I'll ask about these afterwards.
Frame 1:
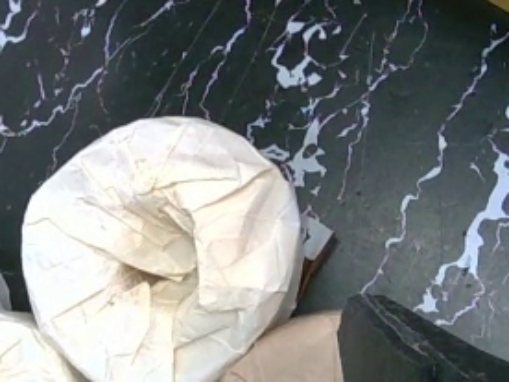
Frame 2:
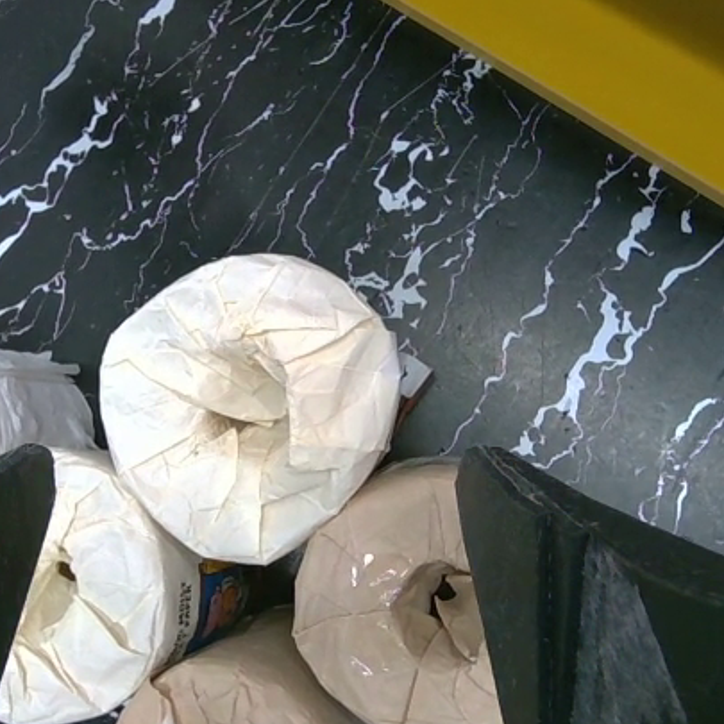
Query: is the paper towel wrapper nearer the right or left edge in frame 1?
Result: left
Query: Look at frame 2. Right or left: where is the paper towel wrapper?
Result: left
